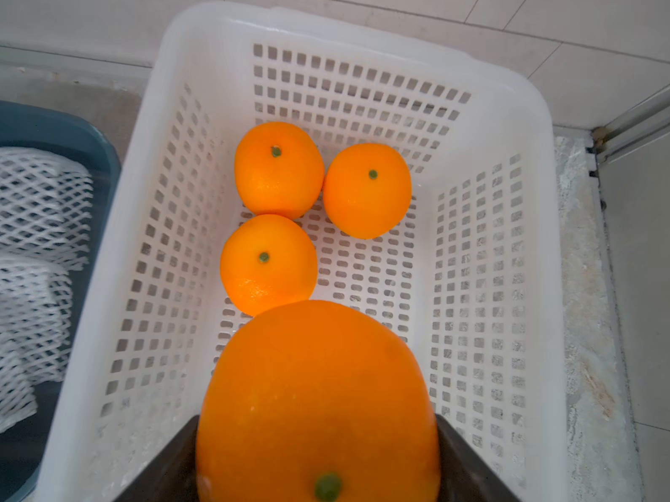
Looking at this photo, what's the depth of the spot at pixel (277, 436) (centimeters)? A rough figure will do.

6 centimeters

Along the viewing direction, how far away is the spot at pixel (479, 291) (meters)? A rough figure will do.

0.22 meters

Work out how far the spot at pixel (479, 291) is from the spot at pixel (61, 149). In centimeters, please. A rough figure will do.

34 centimeters

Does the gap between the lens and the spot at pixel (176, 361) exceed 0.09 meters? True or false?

true

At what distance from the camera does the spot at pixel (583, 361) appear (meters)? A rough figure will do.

0.31 meters

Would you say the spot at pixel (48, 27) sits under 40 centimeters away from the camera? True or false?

true

